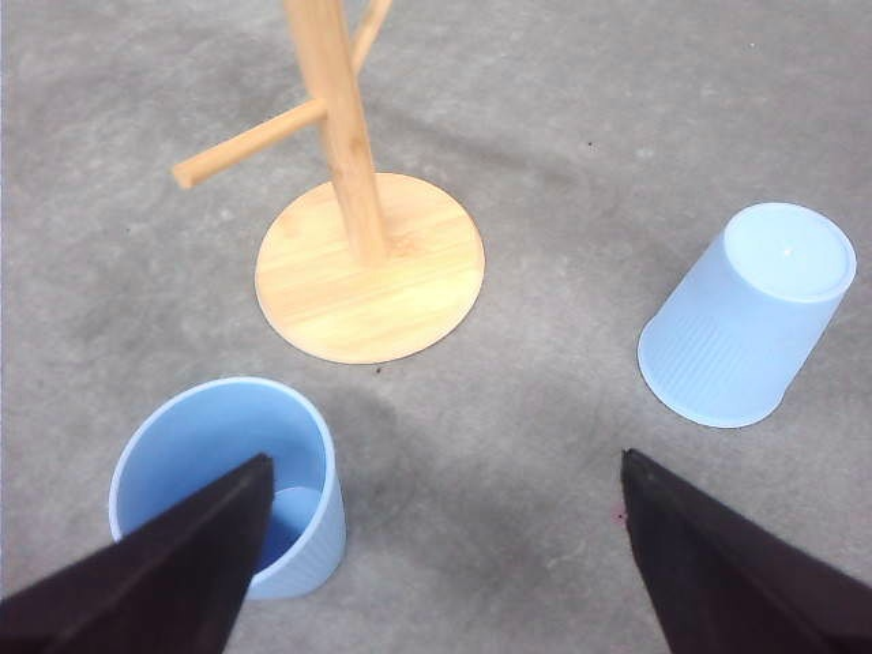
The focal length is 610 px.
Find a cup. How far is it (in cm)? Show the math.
Pixel: (740, 326)
Edges: (677, 411), (823, 216)
Span in the image = √((823 − 677)² + (411 − 216)²) = 244 px
True span ≈ 12.5 cm
Distance = focal length × true span / span in the image = 610 × 12.5 / 244 = 31.2 cm
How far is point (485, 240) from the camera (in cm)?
42.1
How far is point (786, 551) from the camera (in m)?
0.086
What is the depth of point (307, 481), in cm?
32.8
